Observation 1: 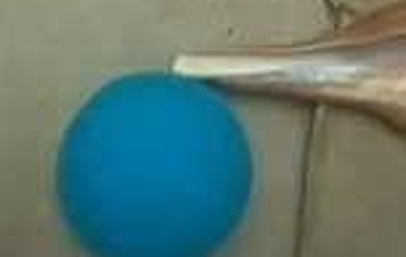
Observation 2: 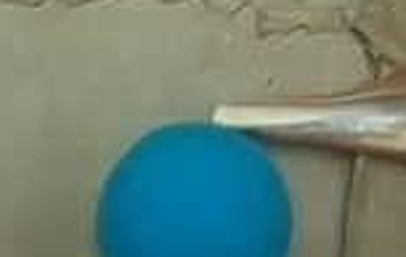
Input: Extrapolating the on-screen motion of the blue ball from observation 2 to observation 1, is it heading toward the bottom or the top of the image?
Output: the top
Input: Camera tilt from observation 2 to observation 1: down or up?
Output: down
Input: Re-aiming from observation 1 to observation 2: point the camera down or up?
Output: up
